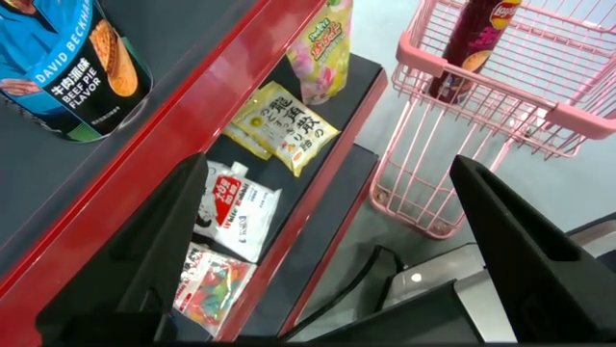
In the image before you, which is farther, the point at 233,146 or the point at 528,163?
the point at 528,163

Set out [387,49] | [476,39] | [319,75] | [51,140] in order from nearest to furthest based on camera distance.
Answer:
1. [51,140]
2. [476,39]
3. [319,75]
4. [387,49]

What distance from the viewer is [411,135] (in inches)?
44.71

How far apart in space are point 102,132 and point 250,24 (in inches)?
4.45

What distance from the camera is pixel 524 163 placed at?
43.48 inches

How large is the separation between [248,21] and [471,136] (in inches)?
44.24

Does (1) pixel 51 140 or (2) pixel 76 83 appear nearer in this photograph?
(2) pixel 76 83

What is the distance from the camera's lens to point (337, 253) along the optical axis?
101.9 centimetres

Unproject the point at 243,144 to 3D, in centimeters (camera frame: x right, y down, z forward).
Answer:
(-12.3, -7.4, 62.6)

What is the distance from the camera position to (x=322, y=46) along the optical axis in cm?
57.1

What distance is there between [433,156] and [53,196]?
1.117 metres

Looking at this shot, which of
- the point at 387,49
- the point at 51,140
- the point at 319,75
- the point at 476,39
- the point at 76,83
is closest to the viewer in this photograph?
the point at 76,83

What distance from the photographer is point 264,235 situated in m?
0.559

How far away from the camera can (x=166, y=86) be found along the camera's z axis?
7.14 inches

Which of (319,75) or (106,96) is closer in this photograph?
(106,96)

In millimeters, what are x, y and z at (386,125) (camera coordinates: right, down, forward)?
(306, -210, 1186)

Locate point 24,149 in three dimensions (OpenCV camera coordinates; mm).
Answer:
(-157, -18, 175)

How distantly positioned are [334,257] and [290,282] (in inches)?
7.30

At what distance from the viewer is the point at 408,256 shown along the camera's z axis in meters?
1.016

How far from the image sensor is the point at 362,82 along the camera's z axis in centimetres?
68.0

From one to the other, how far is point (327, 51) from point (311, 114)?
12.2 cm

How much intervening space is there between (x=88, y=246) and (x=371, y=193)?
877 mm

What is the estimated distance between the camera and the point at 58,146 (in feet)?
0.568
